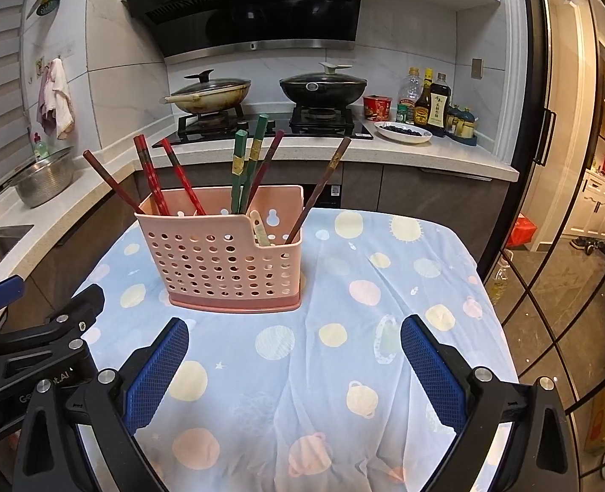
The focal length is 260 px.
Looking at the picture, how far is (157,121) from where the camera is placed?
3.344 ft

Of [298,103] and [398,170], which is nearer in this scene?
[398,170]

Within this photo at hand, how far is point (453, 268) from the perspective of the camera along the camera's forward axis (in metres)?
0.399

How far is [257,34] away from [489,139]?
3.517ft

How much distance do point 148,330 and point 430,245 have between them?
48.0 centimetres

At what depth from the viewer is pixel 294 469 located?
0.589ft

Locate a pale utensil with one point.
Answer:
(260, 228)

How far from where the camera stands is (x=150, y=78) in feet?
2.889

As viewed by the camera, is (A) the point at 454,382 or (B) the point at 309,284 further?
(B) the point at 309,284

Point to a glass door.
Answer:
(570,217)

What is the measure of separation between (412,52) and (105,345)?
4.891 ft

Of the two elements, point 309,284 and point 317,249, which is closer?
point 309,284

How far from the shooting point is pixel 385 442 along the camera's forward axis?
0.650ft

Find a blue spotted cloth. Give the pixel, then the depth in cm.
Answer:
(336,344), 29.6 cm

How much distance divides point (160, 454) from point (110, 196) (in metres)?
0.732

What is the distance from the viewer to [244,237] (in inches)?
10.32

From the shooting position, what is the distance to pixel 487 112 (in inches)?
30.95

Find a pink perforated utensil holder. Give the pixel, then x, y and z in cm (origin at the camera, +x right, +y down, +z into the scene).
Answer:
[225,254], at (-8.2, 0.9, 27.4)

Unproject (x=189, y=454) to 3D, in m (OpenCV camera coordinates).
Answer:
(-0.110, 0.205, 0.180)

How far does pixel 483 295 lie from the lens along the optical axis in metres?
0.350

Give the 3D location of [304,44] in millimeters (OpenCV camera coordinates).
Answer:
(18, -896, 922)
